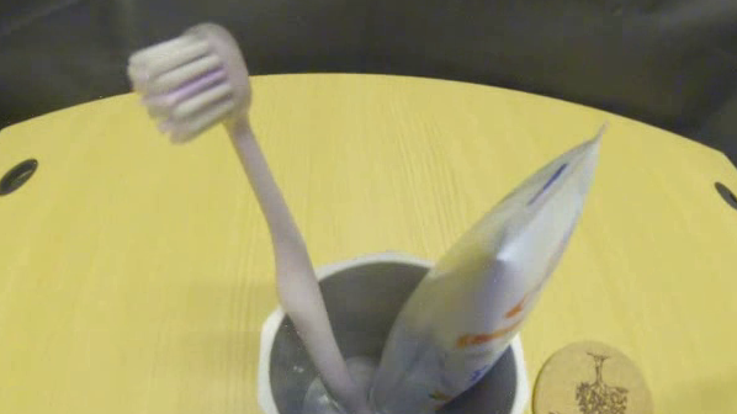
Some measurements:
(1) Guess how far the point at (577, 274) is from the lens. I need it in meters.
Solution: 0.27 meters
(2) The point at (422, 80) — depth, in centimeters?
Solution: 46 centimeters
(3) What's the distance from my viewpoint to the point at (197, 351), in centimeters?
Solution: 19 centimeters
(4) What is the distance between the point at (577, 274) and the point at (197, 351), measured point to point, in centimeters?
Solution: 27 centimeters
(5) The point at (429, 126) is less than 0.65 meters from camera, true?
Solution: yes
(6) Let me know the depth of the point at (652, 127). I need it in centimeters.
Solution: 51 centimeters
